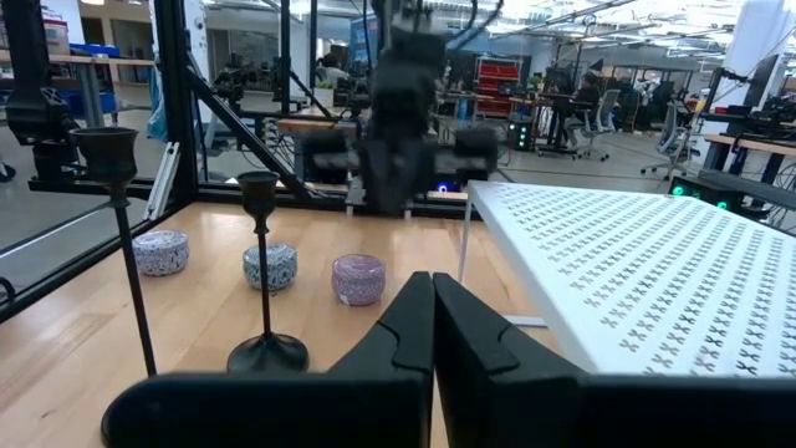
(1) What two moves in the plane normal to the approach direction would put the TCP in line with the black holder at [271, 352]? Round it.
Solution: 12 centimetres left, 17 centimetres down
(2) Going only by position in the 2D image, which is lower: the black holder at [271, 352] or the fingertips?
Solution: the black holder at [271, 352]
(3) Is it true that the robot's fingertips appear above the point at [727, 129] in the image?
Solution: no
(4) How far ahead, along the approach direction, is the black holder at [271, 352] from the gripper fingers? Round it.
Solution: 19 centimetres
